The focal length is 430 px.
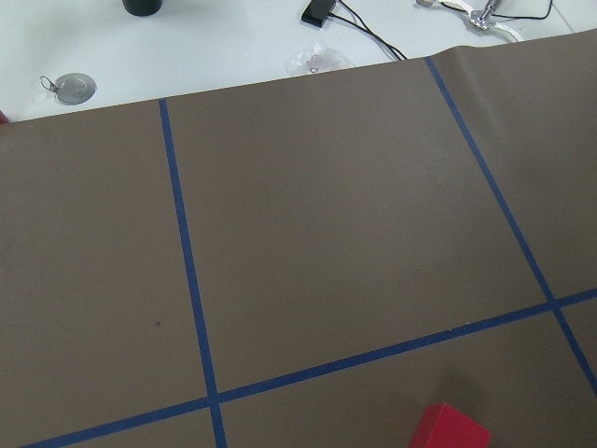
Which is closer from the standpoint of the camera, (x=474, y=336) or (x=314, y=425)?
(x=314, y=425)

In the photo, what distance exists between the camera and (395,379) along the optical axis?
0.468 m

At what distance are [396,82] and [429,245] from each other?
0.855 feet

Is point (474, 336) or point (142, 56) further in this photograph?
point (142, 56)

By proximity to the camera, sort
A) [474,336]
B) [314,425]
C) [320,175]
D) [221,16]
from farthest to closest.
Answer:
[221,16] > [320,175] > [474,336] > [314,425]

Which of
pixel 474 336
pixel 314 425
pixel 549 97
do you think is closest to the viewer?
pixel 314 425

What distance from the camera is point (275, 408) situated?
17.69 inches

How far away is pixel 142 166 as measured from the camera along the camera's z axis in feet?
1.833

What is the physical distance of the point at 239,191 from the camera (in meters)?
0.552

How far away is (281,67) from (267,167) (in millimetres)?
255

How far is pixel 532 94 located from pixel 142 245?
0.596 m

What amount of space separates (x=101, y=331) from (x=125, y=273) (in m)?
0.068

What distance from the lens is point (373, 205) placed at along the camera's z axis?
1.821 ft

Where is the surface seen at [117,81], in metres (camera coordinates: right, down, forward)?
(-0.295, -0.234, 0.703)

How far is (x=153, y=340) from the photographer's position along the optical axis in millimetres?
470

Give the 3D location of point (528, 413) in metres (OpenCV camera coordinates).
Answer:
(0.246, 0.201, 0.461)

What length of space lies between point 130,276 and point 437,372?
14.24 inches

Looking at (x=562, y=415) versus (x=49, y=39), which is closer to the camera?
(x=562, y=415)

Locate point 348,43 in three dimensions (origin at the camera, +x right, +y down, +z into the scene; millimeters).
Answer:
(89, -324, 770)

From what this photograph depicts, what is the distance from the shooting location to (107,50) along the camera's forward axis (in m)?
0.729

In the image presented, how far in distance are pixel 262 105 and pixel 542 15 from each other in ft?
2.038

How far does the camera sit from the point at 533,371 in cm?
48.0

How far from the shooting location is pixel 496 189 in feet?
1.893
